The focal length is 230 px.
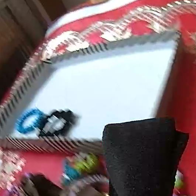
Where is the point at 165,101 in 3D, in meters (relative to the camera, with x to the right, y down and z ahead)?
(0.080, 0.003, 0.266)

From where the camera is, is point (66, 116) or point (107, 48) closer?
point (66, 116)

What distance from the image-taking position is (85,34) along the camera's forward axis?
0.566 meters

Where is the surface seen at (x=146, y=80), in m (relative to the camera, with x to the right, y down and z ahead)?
(0.074, -0.028, 0.345)

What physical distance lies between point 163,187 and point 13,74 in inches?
31.49

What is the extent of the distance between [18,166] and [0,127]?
11.7cm

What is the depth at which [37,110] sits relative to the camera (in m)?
0.432

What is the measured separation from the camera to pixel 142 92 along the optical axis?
329 mm

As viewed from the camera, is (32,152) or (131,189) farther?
(32,152)

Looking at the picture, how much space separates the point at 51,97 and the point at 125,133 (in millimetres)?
359

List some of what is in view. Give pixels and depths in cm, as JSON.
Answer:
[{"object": "black velvet pouch", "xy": [142, 167], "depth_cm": 9.7}, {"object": "tray", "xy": [168, 78], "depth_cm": 27.8}]

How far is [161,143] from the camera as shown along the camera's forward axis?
0.101 m

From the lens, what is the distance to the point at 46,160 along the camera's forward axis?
0.326 m

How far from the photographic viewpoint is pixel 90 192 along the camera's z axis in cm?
23.3

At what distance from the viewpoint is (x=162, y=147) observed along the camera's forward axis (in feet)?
0.328

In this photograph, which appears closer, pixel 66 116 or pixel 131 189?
pixel 131 189

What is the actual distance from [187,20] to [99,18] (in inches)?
9.09

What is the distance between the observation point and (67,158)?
0.307 m
